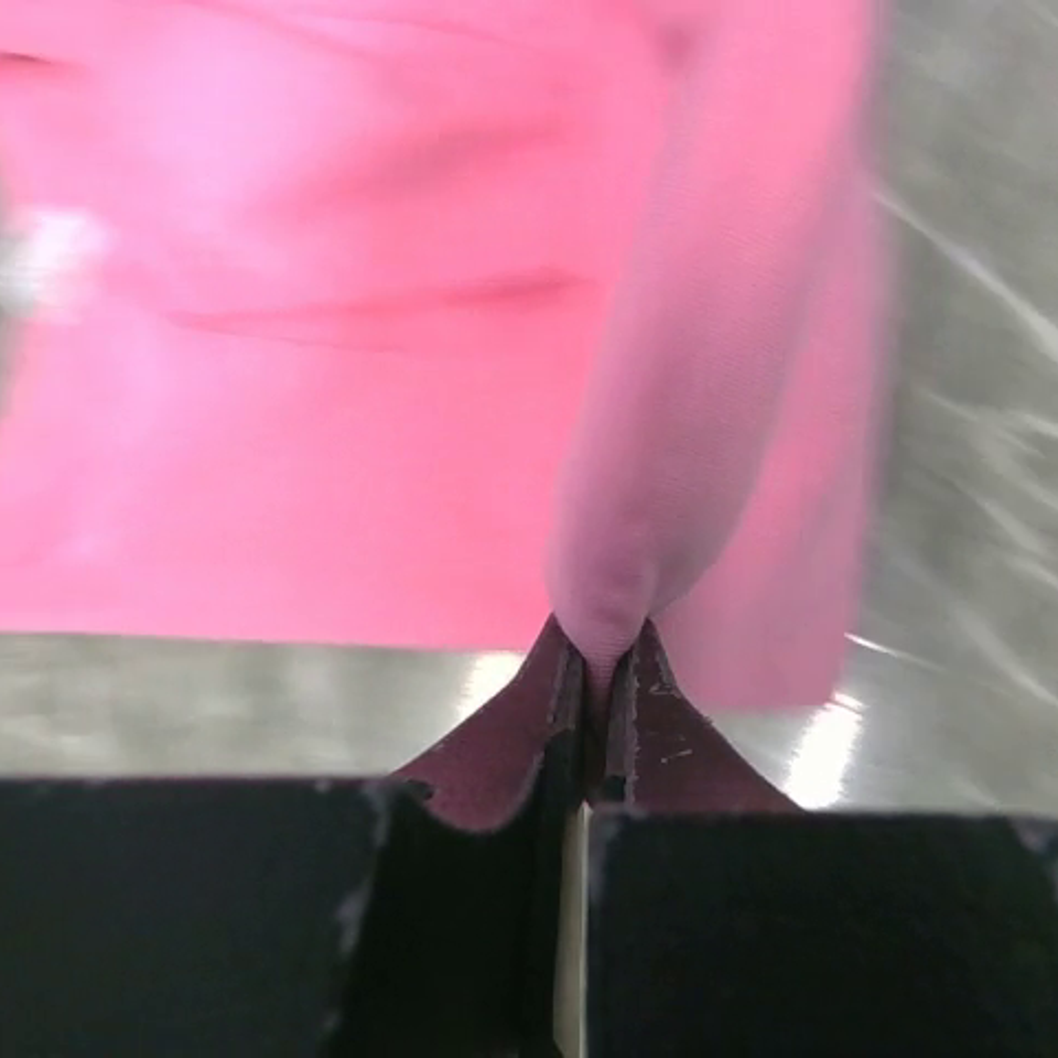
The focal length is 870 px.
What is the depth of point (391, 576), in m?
0.259
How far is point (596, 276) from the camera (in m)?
0.256
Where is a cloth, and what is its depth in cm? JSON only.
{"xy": [470, 325], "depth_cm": 25.9}
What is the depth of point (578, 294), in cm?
25.7
